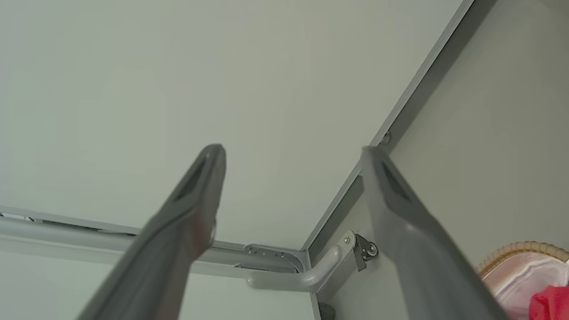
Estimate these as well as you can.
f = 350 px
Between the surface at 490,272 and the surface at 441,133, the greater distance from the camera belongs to the surface at 441,133.
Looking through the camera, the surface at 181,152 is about 722 millimeters away.
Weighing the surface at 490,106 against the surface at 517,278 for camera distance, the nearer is the surface at 517,278.
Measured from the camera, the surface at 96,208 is 790 millimeters away.
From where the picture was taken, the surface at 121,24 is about 541 millimeters away.
